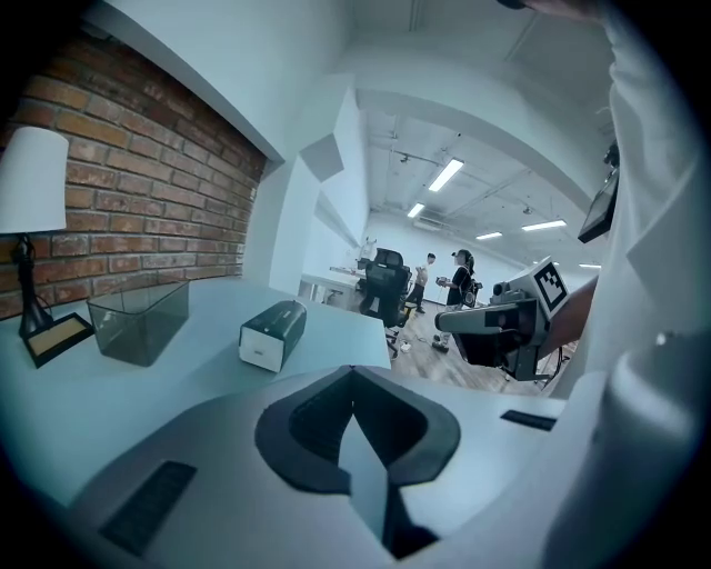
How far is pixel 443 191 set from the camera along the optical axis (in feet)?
11.73

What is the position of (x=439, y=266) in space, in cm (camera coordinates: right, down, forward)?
(263.7, -61.7, 479.3)

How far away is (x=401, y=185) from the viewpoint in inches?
150.15

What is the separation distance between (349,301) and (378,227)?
13.689 feet

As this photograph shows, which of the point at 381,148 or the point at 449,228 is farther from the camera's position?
the point at 449,228

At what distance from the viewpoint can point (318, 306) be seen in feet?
2.29

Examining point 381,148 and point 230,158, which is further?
point 381,148

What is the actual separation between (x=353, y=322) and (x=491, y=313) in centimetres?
48.5

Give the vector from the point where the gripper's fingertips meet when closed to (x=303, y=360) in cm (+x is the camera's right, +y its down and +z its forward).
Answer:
(-11.1, 10.3, 21.8)

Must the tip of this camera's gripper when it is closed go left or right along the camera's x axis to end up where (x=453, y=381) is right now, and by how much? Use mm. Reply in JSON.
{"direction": "right", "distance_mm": 1067}

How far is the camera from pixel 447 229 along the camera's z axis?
184.25 inches

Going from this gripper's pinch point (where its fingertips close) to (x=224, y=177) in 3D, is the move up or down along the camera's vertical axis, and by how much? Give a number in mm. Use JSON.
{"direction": "up", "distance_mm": 532}

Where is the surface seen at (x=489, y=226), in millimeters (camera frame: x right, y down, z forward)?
(4393, -1946, 4381)

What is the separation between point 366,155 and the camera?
2682 millimetres

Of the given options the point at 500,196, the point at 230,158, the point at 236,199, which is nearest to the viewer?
the point at 230,158

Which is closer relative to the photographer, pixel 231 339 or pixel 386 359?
pixel 231 339

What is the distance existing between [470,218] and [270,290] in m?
5.96

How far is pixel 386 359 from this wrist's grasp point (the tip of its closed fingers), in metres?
0.34

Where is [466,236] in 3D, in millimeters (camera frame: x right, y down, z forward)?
(3540, -1577, 4582)

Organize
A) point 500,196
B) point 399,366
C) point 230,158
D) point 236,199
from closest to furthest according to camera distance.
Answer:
point 230,158 → point 236,199 → point 399,366 → point 500,196

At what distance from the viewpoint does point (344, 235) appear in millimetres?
3221

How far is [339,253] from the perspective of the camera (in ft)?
11.02

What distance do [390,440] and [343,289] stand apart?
1.35m

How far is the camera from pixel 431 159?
251.5cm

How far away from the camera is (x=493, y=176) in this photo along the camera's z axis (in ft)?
7.51

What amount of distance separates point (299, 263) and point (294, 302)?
2.740 feet

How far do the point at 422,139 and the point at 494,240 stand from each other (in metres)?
4.25
